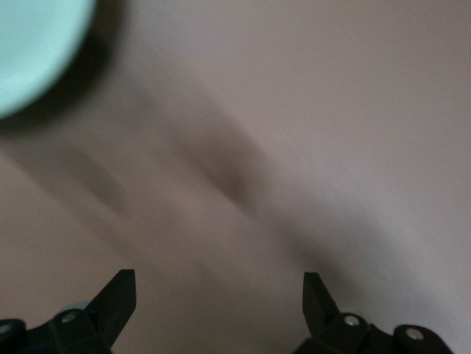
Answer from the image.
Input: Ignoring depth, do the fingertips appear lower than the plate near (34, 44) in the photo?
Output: Yes.
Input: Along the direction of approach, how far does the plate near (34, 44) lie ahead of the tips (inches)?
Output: Still 0.5 in.
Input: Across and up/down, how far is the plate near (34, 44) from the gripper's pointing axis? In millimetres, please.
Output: It's 108 mm left and 140 mm up in the gripper's frame.
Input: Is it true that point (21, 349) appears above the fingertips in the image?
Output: No.
